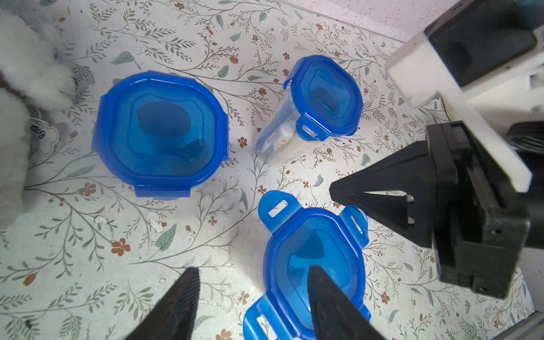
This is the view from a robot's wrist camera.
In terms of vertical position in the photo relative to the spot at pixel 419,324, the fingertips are further up.
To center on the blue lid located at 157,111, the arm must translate left.
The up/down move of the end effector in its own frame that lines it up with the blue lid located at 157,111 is 2.3 inches up.
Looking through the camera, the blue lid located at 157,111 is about 5.6 inches away.
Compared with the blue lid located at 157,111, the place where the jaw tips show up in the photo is lower.
